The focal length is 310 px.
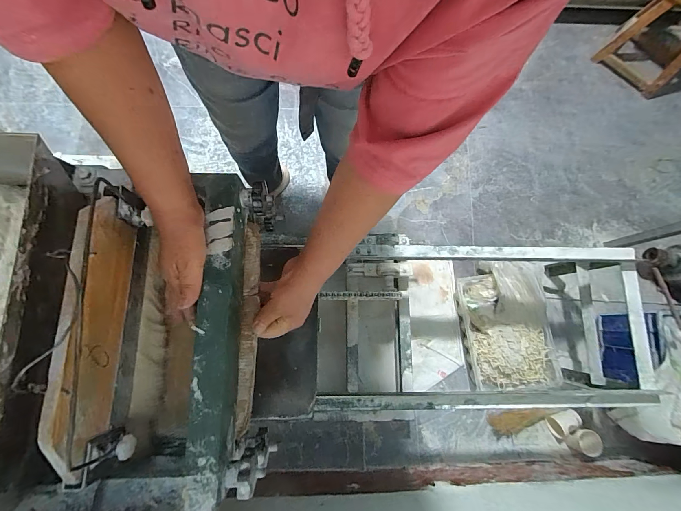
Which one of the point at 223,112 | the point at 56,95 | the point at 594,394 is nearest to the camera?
the point at 223,112

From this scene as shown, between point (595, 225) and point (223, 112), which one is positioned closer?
point (223, 112)

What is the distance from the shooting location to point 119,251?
1.124ft

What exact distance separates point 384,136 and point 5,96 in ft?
5.156

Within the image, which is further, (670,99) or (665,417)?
(670,99)

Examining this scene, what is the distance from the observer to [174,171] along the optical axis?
324 mm

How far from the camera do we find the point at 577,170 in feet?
3.913

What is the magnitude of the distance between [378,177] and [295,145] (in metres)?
0.922

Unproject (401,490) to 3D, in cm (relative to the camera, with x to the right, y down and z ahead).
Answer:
(16.5, 63.3, 84.5)

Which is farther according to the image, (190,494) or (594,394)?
(594,394)

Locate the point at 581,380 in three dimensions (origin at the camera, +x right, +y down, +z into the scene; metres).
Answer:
(0.732, 0.380, 0.954)

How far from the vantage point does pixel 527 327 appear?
981 millimetres

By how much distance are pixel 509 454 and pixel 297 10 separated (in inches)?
48.57

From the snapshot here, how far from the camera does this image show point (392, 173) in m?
0.332

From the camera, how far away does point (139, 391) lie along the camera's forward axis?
36.8cm

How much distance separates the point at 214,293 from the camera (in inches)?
14.29

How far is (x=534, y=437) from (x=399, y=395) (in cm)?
62.7

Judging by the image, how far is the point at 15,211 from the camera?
0.303 m

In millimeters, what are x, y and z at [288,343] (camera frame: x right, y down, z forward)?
(-111, 189, 672)

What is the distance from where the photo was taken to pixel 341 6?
0.623 ft

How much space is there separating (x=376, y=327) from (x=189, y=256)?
0.788 metres

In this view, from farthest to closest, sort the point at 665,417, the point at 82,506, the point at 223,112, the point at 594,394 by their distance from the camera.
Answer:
the point at 665,417 > the point at 594,394 > the point at 223,112 > the point at 82,506

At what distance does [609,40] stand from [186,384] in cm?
188.6
